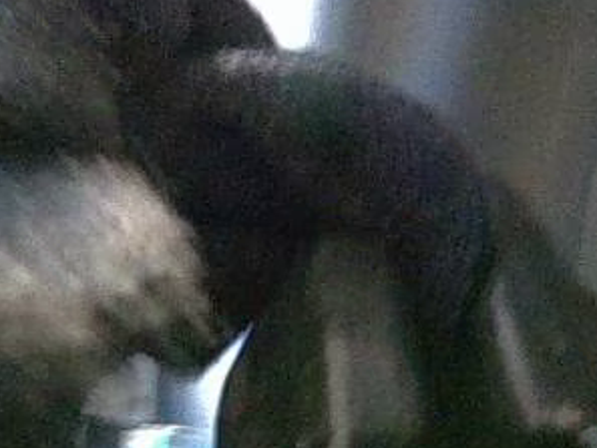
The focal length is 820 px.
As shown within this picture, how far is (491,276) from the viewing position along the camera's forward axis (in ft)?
0.22

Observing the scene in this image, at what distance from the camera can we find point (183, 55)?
70 millimetres

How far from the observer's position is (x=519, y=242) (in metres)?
0.07

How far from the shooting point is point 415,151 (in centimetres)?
6.6

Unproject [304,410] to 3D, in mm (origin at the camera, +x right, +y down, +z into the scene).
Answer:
(0, 13, 56)

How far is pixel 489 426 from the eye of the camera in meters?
0.06

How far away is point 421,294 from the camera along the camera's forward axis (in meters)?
0.07

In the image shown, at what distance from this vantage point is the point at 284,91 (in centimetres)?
6.3

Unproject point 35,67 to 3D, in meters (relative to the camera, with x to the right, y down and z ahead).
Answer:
(-0.018, -0.011, 0.057)

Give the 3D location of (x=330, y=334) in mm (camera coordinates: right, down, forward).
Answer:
(2, 8, 58)

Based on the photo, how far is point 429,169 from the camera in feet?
0.22

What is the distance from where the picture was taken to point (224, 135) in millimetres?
65
